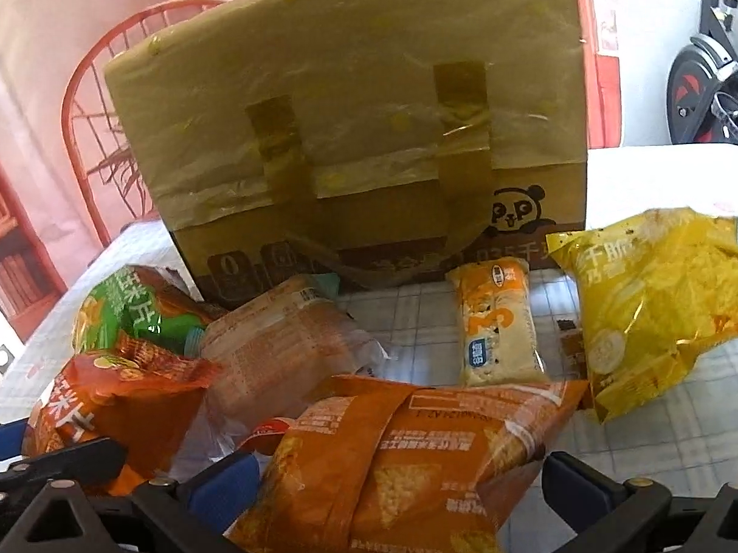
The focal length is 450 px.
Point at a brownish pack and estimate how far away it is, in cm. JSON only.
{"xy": [281, 341], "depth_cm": 23.8}
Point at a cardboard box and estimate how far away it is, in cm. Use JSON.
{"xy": [360, 123], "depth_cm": 23.7}
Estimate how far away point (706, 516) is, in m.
0.066
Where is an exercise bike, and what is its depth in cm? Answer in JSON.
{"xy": [712, 62], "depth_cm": 84.6}
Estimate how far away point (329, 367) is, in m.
0.234
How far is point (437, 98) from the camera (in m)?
0.225
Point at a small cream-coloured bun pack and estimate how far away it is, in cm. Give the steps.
Pixel: (500, 329)
Opposite edges: (458, 327), (532, 318)
Size in the image = √((532 - 458)² + (327 - 318)²) = 75 px
Real size ≈ 4.0 cm
Distance from the camera = focal length · real size / size in the image = 450 · 4.0 / 75 = 24.0 cm
